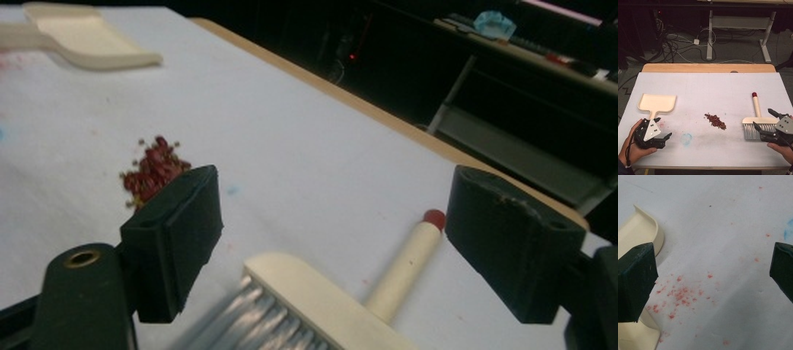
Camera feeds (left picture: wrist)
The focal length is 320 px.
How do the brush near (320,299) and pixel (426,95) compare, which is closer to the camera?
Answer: The brush near (320,299) is the nearer one.
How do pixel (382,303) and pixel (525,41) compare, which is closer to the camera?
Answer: Pixel (382,303) is the nearer one.
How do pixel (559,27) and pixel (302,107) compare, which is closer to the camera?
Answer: Pixel (302,107) is the nearer one.
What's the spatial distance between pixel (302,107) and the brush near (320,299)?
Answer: Roughly 0.29 m.
